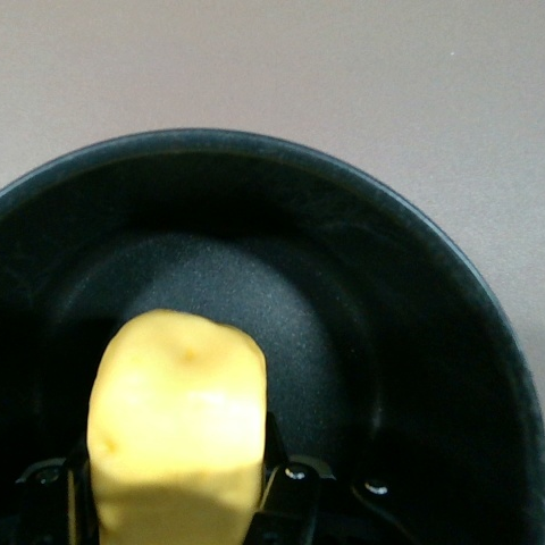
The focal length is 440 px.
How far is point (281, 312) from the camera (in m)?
0.19
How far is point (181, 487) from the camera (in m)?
0.12
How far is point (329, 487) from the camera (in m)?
0.12
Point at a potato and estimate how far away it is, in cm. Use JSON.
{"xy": [176, 430], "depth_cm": 12.3}
